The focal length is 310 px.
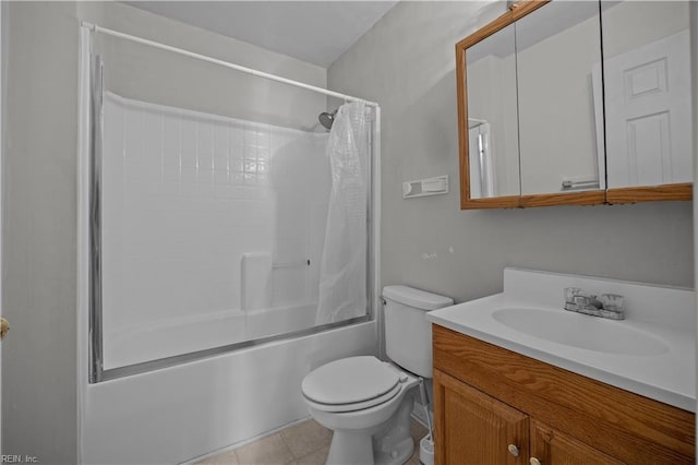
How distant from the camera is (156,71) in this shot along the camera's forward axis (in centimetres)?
195

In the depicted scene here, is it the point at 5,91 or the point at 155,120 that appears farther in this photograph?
the point at 155,120

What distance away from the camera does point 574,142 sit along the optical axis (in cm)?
105

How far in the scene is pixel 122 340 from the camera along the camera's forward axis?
1.72 metres

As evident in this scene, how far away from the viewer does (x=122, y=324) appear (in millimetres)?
1758

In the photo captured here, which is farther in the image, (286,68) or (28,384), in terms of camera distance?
(286,68)

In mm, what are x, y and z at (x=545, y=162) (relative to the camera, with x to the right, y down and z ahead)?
(710, -254, 1122)

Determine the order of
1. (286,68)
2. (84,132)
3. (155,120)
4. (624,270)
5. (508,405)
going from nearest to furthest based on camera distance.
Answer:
(508,405)
(624,270)
(84,132)
(155,120)
(286,68)

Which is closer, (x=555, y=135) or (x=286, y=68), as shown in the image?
(x=555, y=135)

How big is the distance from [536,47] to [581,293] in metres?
0.88

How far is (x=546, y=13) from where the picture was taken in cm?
111

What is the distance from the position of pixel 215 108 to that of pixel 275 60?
25.2 inches

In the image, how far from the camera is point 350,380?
1315 millimetres

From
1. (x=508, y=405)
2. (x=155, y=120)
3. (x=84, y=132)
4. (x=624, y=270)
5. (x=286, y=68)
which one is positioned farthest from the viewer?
(x=286, y=68)

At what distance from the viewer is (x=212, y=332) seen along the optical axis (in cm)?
203

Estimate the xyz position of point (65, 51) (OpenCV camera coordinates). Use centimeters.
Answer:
(-105, -67, 116)

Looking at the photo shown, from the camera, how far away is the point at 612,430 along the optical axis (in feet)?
2.02

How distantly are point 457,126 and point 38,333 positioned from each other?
1858 mm

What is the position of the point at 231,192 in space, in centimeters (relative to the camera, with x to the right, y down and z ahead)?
(-79, -27, 210)

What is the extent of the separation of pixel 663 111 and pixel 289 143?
1.92 m

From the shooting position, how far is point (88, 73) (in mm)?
1185

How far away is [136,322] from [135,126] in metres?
1.14

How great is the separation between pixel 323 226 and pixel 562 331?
53.1 inches
